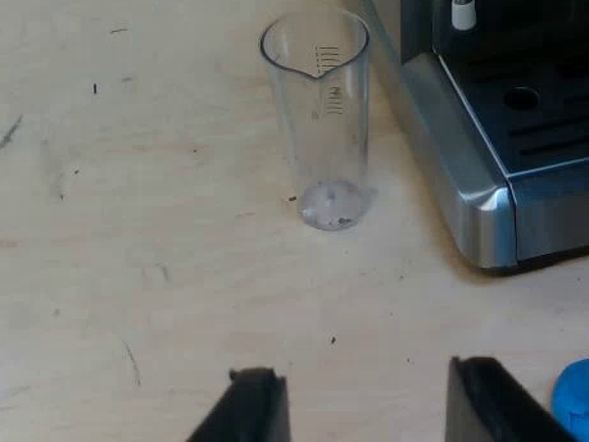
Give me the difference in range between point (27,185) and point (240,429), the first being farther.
16.0 inches

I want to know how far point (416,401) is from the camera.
14.4 inches

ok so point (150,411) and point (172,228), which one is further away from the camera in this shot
point (172,228)

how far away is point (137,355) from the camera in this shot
15.9 inches

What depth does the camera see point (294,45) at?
15.5 inches

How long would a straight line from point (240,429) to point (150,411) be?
11.8 inches

